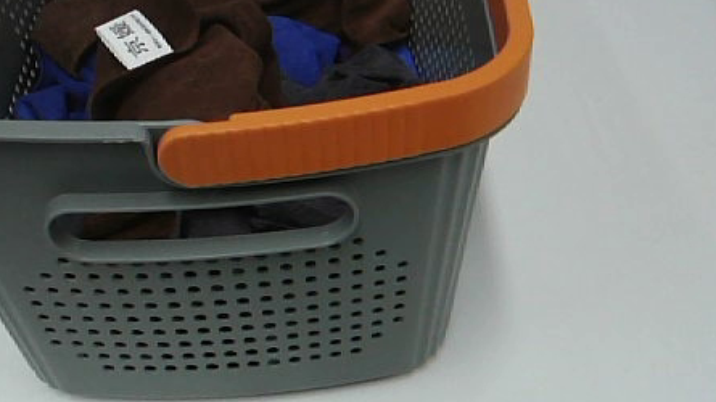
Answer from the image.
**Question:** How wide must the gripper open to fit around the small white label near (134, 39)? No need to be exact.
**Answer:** about 28mm

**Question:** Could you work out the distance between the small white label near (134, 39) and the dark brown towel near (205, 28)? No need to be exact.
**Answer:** about 43mm

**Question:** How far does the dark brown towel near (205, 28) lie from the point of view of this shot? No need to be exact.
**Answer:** about 437mm

